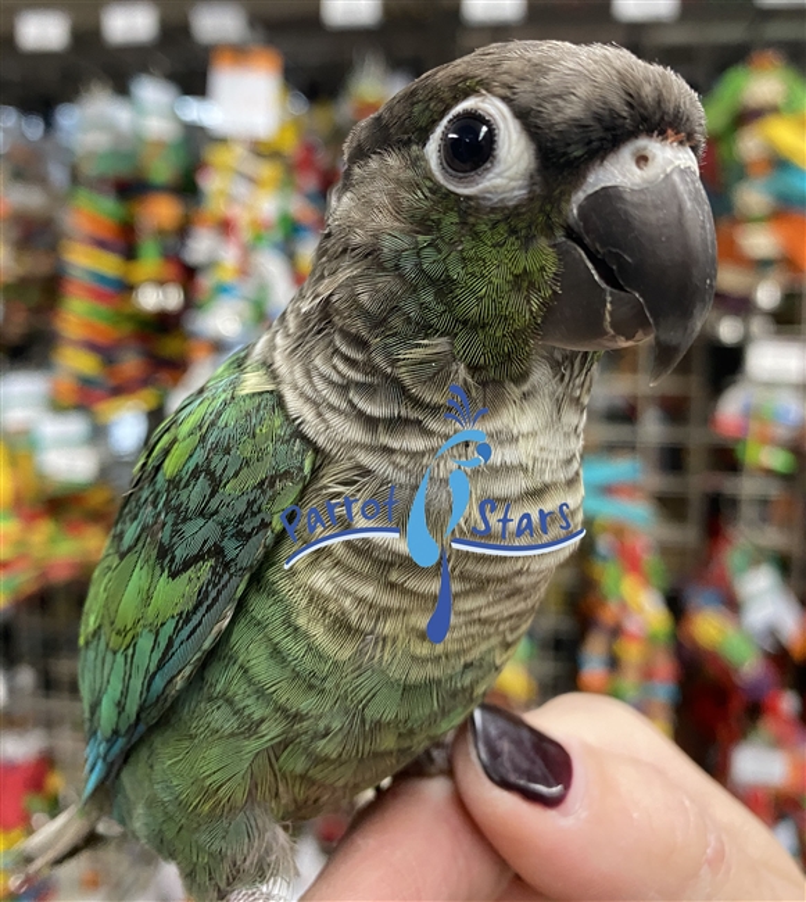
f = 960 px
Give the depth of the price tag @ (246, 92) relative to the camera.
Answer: around 0.739m
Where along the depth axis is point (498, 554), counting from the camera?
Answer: around 0.412m
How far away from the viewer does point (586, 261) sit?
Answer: around 0.372m
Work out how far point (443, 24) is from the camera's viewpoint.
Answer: around 0.810m
